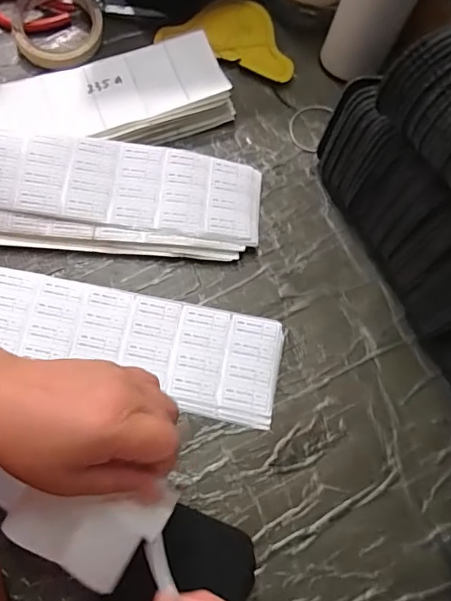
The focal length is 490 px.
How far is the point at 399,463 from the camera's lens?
0.41m

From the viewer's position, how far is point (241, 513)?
14.81 inches

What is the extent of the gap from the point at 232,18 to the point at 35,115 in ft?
0.81

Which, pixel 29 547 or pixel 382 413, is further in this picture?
pixel 382 413

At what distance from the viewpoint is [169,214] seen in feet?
1.45

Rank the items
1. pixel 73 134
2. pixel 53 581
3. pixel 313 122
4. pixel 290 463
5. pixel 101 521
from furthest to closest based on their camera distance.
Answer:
1. pixel 313 122
2. pixel 73 134
3. pixel 290 463
4. pixel 53 581
5. pixel 101 521

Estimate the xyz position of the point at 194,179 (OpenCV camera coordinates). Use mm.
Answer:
(-36, -111, 457)

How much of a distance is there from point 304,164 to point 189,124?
11.9 centimetres

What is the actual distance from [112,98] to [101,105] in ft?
0.05

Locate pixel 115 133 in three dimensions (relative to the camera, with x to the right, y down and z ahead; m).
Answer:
(-0.111, -0.158, 0.459)

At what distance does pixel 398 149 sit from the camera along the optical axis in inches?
15.98

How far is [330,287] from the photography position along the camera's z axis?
0.46m

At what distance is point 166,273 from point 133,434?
20.6 centimetres

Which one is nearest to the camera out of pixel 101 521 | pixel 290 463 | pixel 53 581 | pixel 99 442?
pixel 99 442

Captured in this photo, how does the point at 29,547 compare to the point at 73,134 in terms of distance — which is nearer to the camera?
the point at 29,547

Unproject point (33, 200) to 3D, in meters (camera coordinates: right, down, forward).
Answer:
(-0.177, -0.089, 0.419)

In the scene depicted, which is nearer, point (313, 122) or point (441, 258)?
point (441, 258)

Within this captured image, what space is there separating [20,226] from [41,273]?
4.6 cm

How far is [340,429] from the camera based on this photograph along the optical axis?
41.2cm

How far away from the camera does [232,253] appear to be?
1.465ft

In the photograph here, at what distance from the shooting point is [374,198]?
446mm

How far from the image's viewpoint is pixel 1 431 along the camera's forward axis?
25.2 centimetres

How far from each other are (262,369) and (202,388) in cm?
5.3
